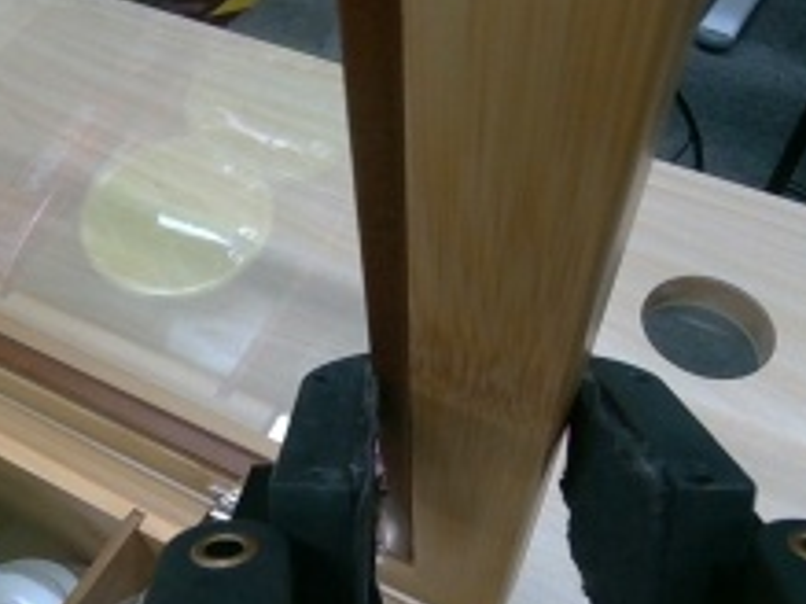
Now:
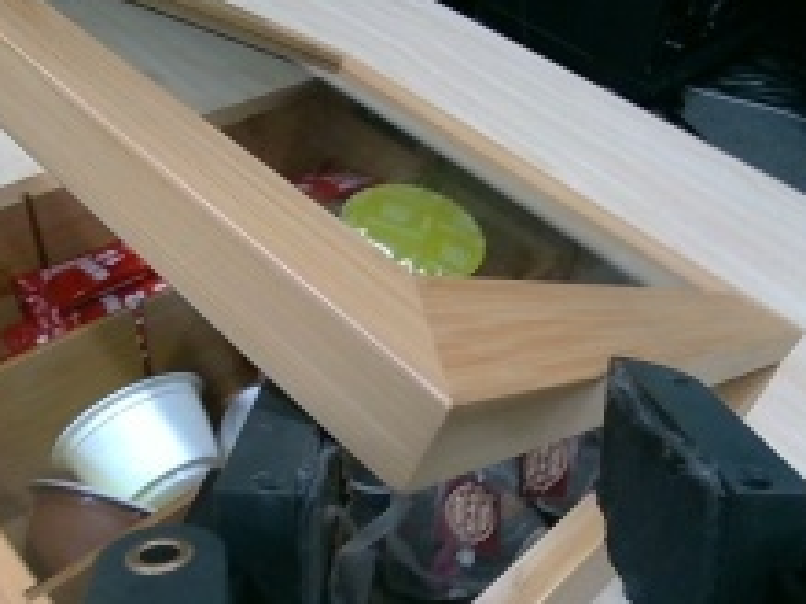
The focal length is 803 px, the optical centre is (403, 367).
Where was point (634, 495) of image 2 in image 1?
on the gripper
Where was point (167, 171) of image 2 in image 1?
out of view
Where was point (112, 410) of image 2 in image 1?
out of view
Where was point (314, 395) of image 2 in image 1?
out of view
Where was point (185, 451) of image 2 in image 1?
out of view
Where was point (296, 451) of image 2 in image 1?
on the gripper
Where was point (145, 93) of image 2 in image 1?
out of view
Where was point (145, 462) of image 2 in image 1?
out of view
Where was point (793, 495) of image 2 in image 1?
on the gripper
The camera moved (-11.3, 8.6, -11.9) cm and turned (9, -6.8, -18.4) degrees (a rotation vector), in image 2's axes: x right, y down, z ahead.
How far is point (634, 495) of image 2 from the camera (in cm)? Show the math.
Match in image 1: it moves with the camera, so can't triangulate
Estimated depth ≈ 8.9 cm
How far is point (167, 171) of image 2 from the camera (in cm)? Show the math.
Match in image 1: out of view, so can't triangulate
Estimated depth ≈ 10.5 cm
